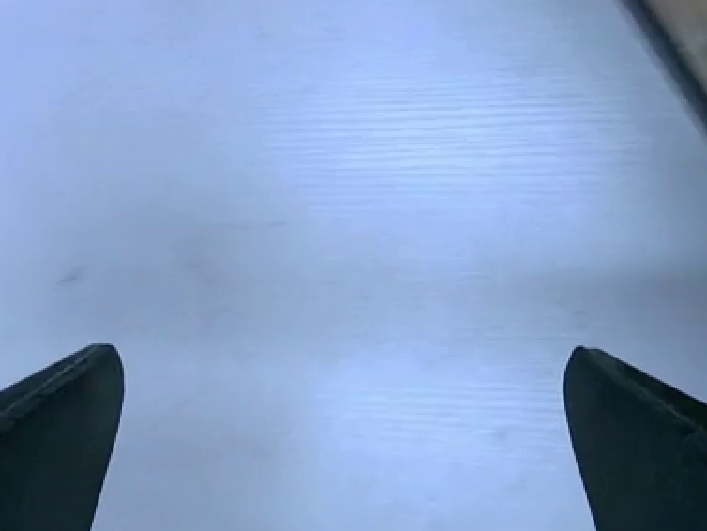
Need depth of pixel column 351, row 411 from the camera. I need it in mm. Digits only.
368
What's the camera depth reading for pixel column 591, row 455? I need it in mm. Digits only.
133
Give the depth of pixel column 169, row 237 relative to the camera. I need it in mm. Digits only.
393
